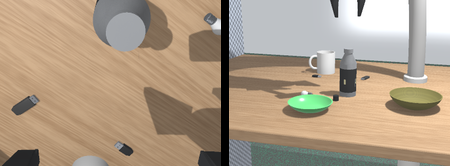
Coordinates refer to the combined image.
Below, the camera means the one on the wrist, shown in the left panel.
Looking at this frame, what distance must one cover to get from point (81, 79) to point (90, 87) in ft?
0.067

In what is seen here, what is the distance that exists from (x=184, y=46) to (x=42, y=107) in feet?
0.807

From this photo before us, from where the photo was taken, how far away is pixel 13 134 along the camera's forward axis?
1.340 ft

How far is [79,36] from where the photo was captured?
0.332m

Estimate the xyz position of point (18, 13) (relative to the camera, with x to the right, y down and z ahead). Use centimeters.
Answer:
(-13.0, -9.8, 31.4)

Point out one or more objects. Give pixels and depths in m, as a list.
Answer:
- USB stick (124,148): 0.417 m
- bottle (121,22): 0.171 m
- bulb (217,24): 0.312 m
- plug (24,105): 0.372 m

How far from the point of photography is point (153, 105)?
0.387 meters

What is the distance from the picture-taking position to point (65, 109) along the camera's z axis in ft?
1.269

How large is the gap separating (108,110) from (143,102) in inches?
2.33

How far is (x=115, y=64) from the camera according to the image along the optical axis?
0.352m

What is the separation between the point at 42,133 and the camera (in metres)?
0.408

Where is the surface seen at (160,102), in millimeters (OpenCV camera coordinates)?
(81, 32, 384)

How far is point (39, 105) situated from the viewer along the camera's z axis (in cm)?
38.2

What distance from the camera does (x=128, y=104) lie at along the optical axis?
15.14 inches
